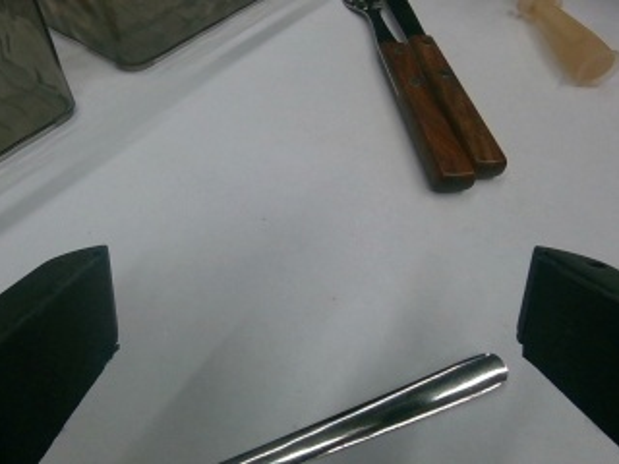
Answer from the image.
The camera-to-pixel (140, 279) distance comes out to 5.2 inches.
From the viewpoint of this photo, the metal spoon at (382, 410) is 4.6 inches away.
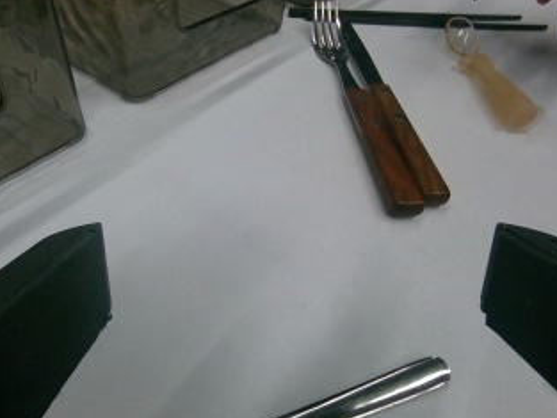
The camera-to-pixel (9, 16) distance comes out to 5.2 inches.
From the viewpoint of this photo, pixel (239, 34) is 10.1 inches away.
